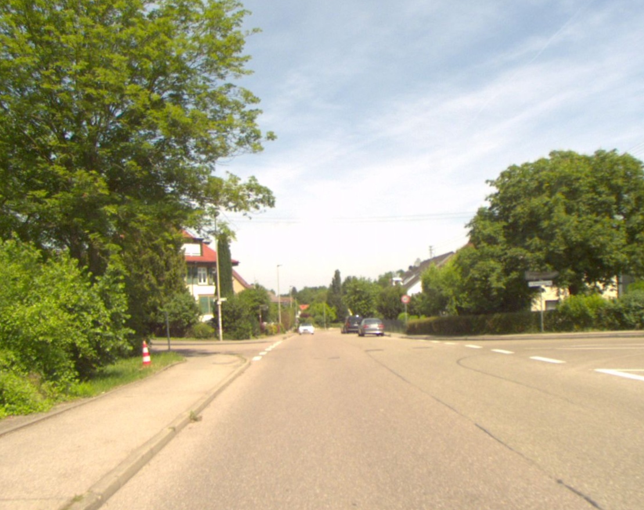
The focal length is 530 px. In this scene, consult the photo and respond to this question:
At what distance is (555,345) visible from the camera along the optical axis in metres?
20.0

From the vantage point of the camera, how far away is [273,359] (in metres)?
18.6

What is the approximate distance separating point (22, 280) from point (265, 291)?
111ft

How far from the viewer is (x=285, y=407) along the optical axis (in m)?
9.01

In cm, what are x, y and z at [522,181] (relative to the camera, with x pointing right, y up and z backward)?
(1052, 373, -2929)

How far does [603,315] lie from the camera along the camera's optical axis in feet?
79.1

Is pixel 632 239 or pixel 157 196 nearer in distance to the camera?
pixel 157 196

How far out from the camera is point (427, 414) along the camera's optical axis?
26.3 feet

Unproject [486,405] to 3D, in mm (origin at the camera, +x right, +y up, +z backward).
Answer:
(2685, -2476, -8587)

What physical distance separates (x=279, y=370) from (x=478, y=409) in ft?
24.5

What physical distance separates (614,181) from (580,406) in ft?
69.9

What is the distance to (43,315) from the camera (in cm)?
882

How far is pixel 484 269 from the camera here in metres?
26.9

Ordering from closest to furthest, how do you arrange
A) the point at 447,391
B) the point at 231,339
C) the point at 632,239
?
1. the point at 447,391
2. the point at 632,239
3. the point at 231,339

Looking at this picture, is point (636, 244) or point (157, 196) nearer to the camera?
point (157, 196)

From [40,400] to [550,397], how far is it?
8671 mm

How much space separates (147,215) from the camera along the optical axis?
1744 cm

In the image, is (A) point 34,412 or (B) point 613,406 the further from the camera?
(B) point 613,406

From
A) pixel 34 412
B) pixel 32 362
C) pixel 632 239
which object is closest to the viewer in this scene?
pixel 34 412

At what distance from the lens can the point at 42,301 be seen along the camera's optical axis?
365 inches

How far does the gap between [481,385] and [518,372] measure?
214 cm

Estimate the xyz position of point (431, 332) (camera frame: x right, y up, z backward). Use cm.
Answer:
(690, -503, -3370)

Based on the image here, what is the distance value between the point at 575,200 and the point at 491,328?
735 centimetres
